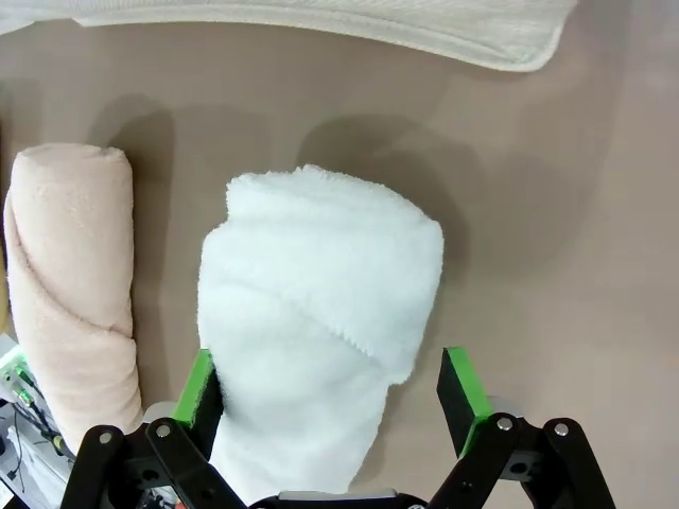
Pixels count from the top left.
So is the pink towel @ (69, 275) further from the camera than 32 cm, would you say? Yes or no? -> No.
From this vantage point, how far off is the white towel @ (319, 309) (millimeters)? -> Around 109 mm.
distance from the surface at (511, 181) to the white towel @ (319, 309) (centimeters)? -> Around 9.6 cm.
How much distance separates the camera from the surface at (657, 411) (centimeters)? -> Its depth is about 15.3 cm.
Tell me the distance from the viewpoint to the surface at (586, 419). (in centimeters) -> Its depth is about 16.7 cm.
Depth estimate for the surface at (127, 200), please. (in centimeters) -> 18.4 cm, roughly.
